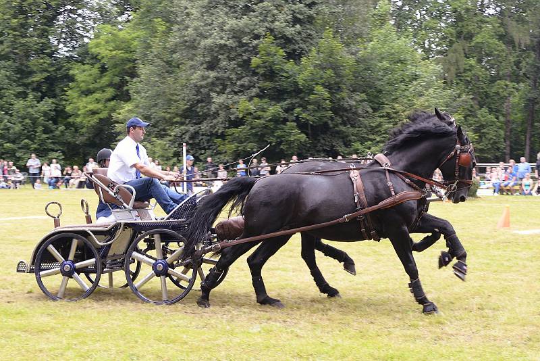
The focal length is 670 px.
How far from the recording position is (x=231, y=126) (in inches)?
1196

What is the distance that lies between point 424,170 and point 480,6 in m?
41.1

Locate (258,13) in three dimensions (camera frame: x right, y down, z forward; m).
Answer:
(-0.52, -7.38, 29.44)

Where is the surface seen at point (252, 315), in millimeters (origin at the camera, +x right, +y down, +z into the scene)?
(-187, 1406, 6961)

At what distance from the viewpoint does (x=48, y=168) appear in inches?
1262

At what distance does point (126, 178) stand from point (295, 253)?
4442 millimetres

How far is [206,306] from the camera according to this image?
290 inches

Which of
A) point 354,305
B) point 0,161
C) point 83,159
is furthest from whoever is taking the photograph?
point 83,159

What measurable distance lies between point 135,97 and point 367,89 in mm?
11992

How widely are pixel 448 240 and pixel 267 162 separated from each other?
23.6 m

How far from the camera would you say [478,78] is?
4359cm

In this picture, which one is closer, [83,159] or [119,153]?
[119,153]

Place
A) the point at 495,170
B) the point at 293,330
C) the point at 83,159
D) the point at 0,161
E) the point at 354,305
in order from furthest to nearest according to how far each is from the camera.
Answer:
the point at 83,159, the point at 0,161, the point at 495,170, the point at 354,305, the point at 293,330

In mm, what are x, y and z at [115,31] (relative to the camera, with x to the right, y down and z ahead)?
(-9586, -9211, 41250)

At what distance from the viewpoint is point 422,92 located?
105 feet

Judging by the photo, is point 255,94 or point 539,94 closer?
point 255,94

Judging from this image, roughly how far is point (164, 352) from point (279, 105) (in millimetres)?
24240

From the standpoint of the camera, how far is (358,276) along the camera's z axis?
363 inches

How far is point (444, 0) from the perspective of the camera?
44875 millimetres

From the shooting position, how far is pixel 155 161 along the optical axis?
94.2 ft

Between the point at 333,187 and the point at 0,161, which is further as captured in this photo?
the point at 0,161

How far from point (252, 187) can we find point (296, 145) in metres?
22.2

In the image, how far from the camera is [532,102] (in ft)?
144
